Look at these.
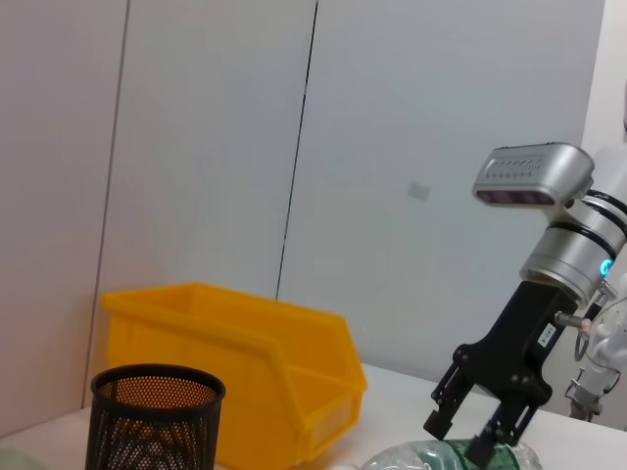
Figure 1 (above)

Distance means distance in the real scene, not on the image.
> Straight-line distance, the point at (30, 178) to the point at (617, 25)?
My estimate is 92.5 inches.
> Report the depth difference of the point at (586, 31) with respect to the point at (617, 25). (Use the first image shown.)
My estimate is -56.8 inches.
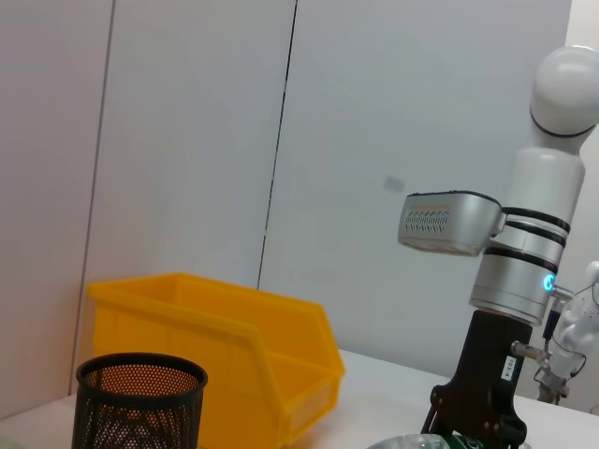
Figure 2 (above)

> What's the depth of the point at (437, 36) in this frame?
Around 33.1 inches.
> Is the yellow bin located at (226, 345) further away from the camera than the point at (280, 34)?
no
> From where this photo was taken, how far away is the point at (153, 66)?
That's 24.0 inches.
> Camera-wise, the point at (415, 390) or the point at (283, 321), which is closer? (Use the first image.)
The point at (283, 321) is closer to the camera.
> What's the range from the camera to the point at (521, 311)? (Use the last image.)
The point at (521, 311) sits about 18.1 inches away.
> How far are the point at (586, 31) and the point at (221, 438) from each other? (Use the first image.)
I get 27.1 inches.
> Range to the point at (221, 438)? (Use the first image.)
19.3 inches or so.
